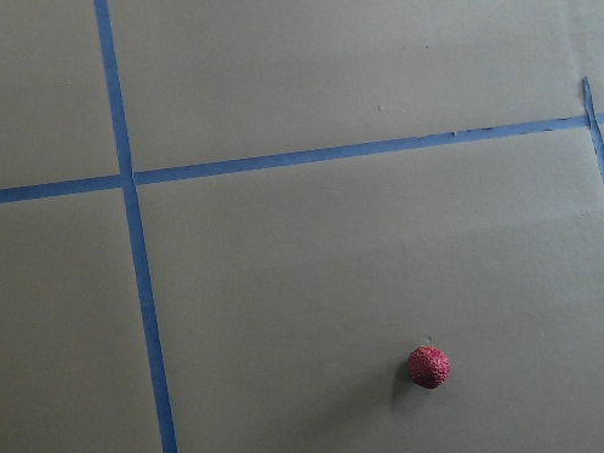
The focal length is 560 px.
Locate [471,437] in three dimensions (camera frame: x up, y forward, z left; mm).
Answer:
(-163, 429, -130)

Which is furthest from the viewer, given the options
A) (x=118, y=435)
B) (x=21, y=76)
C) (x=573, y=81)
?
(x=573, y=81)

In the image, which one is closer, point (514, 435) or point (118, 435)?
point (118, 435)

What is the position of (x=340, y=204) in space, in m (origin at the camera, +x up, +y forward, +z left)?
(0.018, 0.444, -0.030)

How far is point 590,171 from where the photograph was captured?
0.491 m

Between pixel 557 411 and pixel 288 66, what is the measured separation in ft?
1.151

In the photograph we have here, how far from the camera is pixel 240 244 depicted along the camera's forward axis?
424 mm

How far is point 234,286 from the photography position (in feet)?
1.369

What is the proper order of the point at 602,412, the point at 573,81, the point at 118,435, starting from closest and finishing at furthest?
the point at 118,435 < the point at 602,412 < the point at 573,81

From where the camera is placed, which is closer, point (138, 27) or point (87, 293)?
point (87, 293)

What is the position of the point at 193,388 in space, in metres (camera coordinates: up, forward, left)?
(-0.116, 0.399, 0.077)

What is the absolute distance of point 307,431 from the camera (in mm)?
408

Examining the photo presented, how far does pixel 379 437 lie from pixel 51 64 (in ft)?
1.211

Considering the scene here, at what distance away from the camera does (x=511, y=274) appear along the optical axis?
46.0 centimetres

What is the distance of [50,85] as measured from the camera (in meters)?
0.419

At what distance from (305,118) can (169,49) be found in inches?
4.61

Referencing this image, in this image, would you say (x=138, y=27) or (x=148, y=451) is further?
(x=138, y=27)

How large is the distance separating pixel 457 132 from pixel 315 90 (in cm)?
12.4

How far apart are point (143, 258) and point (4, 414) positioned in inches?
5.43

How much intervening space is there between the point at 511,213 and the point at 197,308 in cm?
26.7

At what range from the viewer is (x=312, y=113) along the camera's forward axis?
453mm

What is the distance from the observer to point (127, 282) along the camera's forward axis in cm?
40.4

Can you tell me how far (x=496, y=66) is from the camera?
49.3 cm
